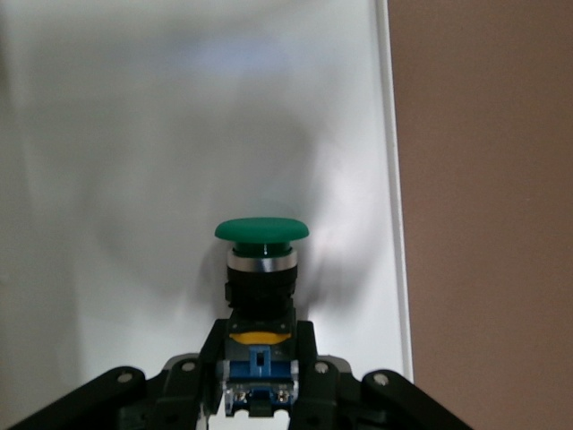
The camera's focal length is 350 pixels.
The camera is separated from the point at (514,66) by 229 mm.
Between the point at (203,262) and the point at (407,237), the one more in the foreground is the point at (203,262).
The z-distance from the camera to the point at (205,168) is 184 mm.
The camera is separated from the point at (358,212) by 193 mm.
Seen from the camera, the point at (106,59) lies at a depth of 175 mm.
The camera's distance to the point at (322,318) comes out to 198 mm.
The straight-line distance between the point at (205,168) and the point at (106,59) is 74 mm.
